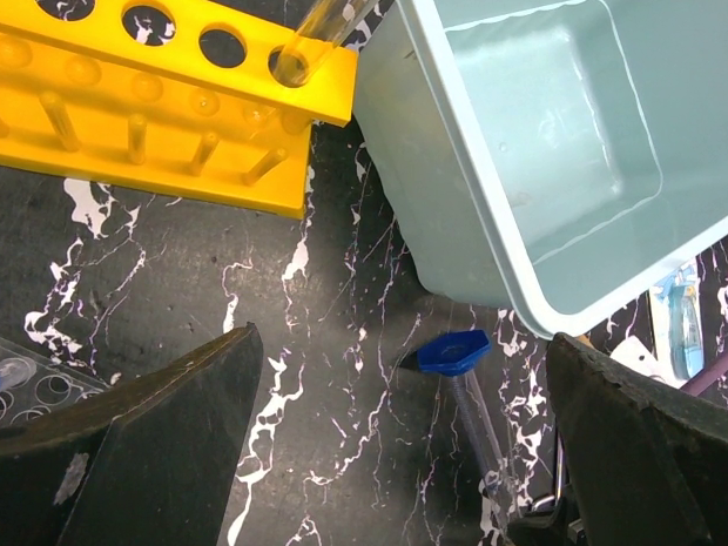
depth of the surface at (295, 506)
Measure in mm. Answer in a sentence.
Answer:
In camera coordinates, the surface at (295, 506) has a depth of 337 mm.
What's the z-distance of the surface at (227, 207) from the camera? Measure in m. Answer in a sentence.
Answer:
Along the camera's viewing axis, the surface at (227, 207) is 0.332 m out.
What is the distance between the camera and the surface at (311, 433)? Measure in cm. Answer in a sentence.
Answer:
Seen from the camera, the surface at (311, 433) lies at a depth of 34.4 cm.
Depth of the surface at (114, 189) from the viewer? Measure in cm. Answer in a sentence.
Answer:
The camera is separated from the surface at (114, 189) by 30.8 cm.
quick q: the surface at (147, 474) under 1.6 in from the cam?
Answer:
No
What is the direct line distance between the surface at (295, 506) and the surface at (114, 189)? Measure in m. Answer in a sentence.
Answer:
From the surface at (295, 506) to the surface at (114, 189) it is 0.228 m.
